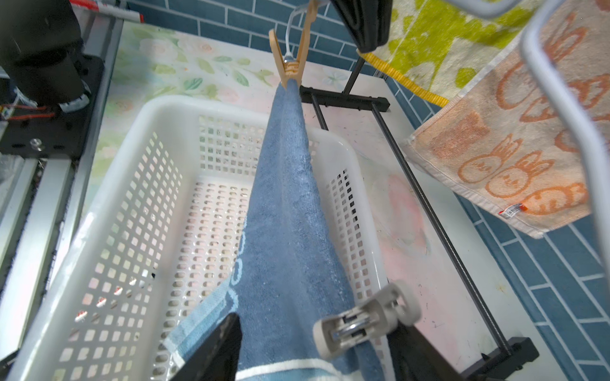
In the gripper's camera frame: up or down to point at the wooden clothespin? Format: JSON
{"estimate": "up"}
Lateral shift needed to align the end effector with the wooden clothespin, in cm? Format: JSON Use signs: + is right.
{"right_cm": -1.9}
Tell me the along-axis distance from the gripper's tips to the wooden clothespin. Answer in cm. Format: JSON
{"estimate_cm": 15.7}
